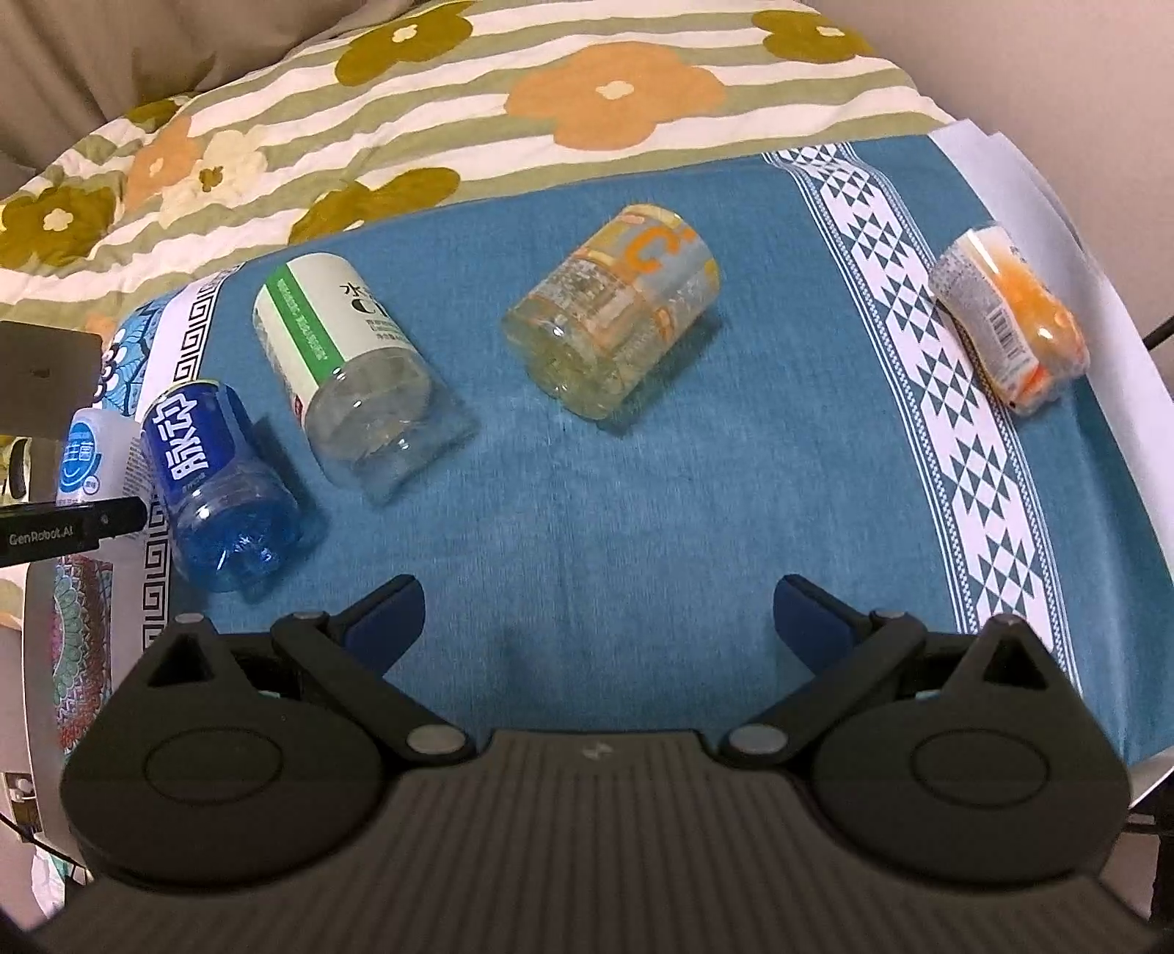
To find the orange cup at (1012,323) in the image after spotting the yellow cup at (616,316), should I look right or left? Answer: right
After turning the image 90 degrees clockwise, is the yellow cup at (616,316) below or above the orange cup at (1012,323)? Answer: above
